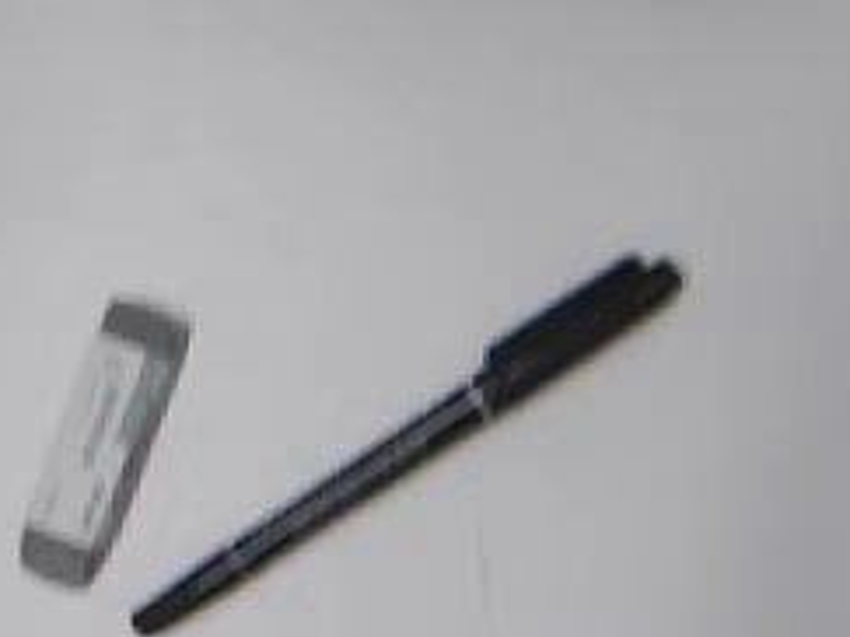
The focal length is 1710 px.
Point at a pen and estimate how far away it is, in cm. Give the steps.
Position in the image: (624, 295)
Edges: (133, 619), (670, 265)
Apparent size = sqrt((670 - 133)^2 + (619 - 265)^2) = 643 px
Actual size ≈ 13.5 cm
Depth = focal length * actual size / apparent size = 1710 * 13.5 / 643 = 35.9 cm
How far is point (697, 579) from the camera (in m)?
0.362
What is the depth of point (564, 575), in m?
0.364
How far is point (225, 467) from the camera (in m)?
0.368
